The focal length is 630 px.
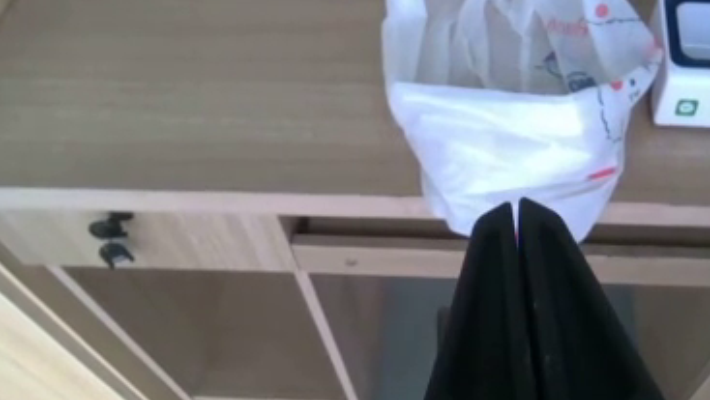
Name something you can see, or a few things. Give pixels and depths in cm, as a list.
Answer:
- bag [492, 66]: 58.2 cm

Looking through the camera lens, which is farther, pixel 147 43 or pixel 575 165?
pixel 147 43

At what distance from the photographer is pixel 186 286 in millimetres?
1005

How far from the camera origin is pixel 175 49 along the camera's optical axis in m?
0.66

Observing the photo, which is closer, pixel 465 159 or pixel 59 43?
pixel 465 159

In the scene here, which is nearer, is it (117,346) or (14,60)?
(14,60)

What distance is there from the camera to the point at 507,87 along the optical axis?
1.856 ft

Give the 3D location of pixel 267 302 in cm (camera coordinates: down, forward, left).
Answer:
(17.6, 111.5, 14.4)

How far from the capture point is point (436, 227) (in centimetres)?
59.8

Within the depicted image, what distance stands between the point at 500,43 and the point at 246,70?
0.23 m

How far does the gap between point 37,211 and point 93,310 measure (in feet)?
0.75

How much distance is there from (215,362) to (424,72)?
26.28 inches

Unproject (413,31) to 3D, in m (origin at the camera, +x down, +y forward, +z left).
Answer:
(-0.154, 0.612, -0.055)

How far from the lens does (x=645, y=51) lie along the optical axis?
0.51 m

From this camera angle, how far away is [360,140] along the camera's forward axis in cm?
55.5

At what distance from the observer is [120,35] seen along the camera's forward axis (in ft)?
2.22

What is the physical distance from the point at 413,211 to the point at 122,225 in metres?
0.26

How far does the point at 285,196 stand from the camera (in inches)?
20.70
